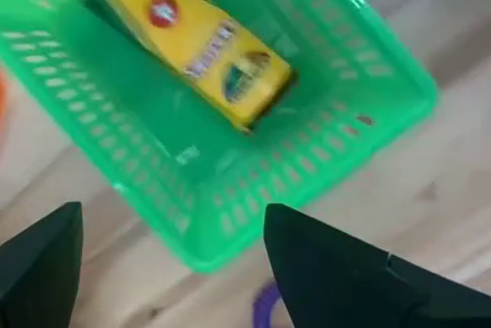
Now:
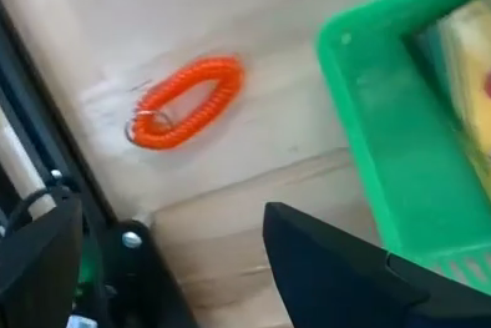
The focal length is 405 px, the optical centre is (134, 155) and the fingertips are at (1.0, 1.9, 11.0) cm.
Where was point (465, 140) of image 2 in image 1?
[169, 68]
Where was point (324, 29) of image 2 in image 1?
out of view
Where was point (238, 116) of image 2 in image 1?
[13, 118]
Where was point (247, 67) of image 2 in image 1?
[2, 73]
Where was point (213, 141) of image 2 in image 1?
[3, 145]
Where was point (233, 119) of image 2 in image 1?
[10, 121]
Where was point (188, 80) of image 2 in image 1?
out of view
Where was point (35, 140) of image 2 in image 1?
out of view
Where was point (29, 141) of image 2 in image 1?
out of view
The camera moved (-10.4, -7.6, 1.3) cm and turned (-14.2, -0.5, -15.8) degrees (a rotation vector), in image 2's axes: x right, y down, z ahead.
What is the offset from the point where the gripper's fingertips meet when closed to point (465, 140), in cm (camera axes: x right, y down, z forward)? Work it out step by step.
Same point in image 1: (169, 68)
Lens distortion: small
Without the rotation = (169, 68) rotated by (14.2, 0.5, 15.8) degrees = (215, -29)
Parallax in x = 215 - 465 = -250 px
Pixels from centre = 215 - 134 = 81 px
Depth = (focal length * move right - pixels from centre * move ahead) / parallax = (405 * (-10.4) - 81 * 1.3) / (-250) = (-4212 - 105.3) / (-250) = -4317.3 / (-250) = 17.3 cm
Right of the camera: about 14.3 cm
Down from the camera: about -0.7 cm
From the fingertips = (right, down, depth) - fingertips = (14.3, -0.7, 17.3) - (1.0, 1.9, 11.0) = (13.3, -2.6, 6.3) cm
Between the fingers? no
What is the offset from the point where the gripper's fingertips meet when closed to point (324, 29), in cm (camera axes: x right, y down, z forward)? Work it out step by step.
Same point in image 1: out of view, so can't triangulate
Depth by eye: about 12.8 cm
Right of the camera = (x - centre x) * depth / focal length = (324 - 134) * 12.8 / 405 = 6.0 cm
Down from the camera = (y - centre y) * depth / focal length = (29 - 155) * 12.8 / 405 = -4.0 cm
From the fingertips = (right, down, depth) - fingertips = (6.0, -4.0, 12.8) - (1.0, 1.9, 11.0) = (5.0, -5.9, 1.8) cm
Between the fingers? no
